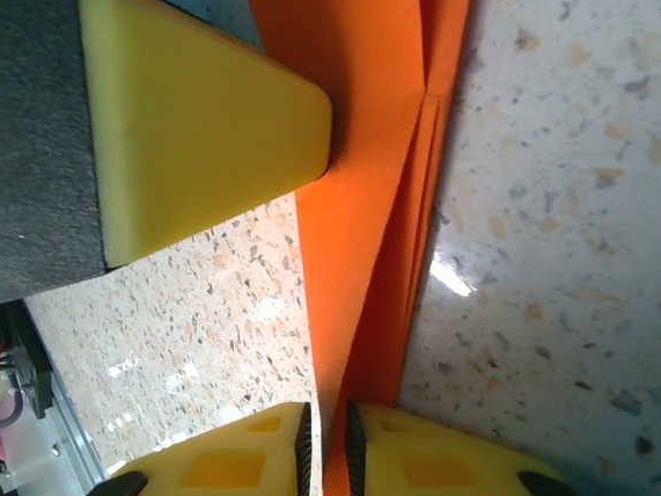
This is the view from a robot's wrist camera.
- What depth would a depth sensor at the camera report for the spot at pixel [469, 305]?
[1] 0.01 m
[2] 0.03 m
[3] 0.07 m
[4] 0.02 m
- [3] 0.07 m
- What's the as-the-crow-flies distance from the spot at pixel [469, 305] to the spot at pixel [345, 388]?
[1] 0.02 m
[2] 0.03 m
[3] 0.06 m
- [2] 0.03 m
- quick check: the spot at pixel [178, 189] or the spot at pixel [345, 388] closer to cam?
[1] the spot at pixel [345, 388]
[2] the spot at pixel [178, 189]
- [2] the spot at pixel [178, 189]
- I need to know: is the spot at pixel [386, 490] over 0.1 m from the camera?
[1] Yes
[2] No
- [2] No
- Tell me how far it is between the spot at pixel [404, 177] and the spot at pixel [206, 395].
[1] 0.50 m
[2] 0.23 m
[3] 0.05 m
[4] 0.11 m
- [4] 0.11 m
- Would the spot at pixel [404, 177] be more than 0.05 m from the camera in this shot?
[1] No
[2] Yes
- [2] Yes
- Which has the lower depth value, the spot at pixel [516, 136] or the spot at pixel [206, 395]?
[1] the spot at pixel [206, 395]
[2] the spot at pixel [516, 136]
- [2] the spot at pixel [516, 136]
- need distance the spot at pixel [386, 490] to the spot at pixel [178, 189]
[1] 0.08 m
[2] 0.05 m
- [2] 0.05 m
